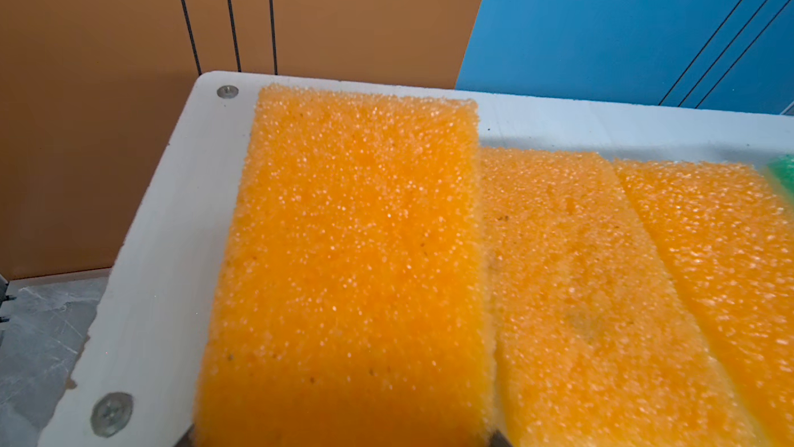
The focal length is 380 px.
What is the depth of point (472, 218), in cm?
10.3
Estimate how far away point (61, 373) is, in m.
0.455
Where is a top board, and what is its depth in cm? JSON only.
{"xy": [163, 250], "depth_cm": 15.5}
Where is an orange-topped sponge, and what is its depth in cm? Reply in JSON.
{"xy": [353, 263], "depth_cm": 9.7}
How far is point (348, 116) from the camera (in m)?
0.117
